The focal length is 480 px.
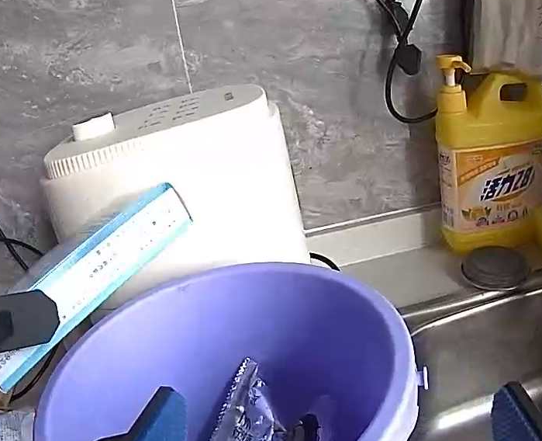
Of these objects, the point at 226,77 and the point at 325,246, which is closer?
the point at 226,77

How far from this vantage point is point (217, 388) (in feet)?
1.054

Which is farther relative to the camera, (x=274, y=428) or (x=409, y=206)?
(x=409, y=206)

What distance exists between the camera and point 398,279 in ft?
1.783

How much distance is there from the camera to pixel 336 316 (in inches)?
10.67

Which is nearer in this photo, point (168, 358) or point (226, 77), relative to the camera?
point (168, 358)

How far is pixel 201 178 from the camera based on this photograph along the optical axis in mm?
322

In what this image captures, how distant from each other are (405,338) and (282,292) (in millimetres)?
103

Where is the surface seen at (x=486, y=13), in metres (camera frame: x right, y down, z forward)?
(0.227, -0.233, 0.449)

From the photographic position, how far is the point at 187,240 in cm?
33.3

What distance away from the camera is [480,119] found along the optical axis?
478mm

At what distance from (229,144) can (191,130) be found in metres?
0.028

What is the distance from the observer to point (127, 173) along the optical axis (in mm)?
312

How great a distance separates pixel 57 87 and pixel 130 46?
0.323 ft

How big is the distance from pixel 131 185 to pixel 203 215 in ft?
0.179

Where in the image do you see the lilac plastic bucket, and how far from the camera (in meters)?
(305, 341), 0.295 meters

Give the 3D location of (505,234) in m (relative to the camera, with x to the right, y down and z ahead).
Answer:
(0.283, 0.014, 0.527)

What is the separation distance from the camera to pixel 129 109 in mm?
524
